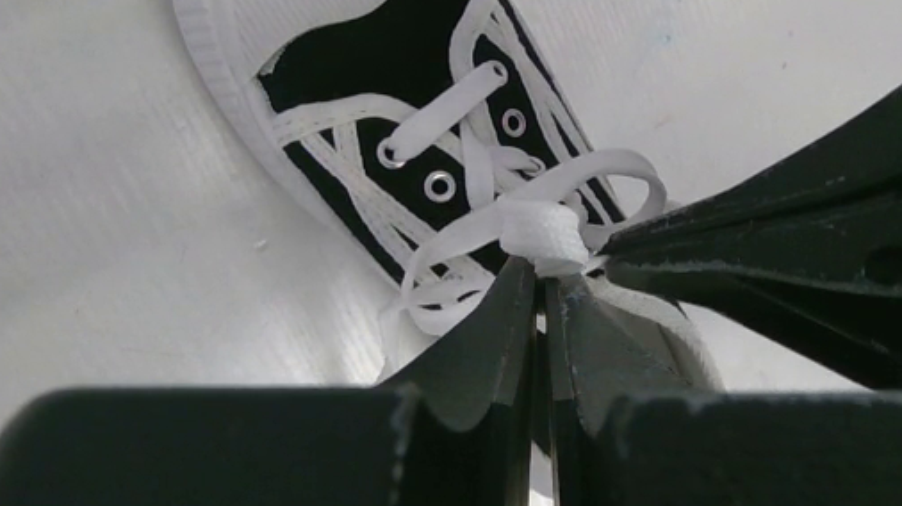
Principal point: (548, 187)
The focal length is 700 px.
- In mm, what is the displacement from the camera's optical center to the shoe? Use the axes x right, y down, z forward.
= [-53, -41, 193]
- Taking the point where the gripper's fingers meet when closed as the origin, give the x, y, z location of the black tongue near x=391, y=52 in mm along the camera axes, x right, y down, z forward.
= [-43, -55, 47]
